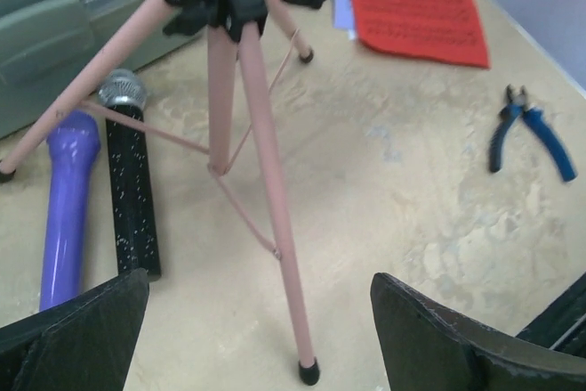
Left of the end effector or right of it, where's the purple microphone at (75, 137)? left
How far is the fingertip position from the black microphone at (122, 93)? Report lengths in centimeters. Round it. 33 cm
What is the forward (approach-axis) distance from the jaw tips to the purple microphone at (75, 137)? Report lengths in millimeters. 226 mm
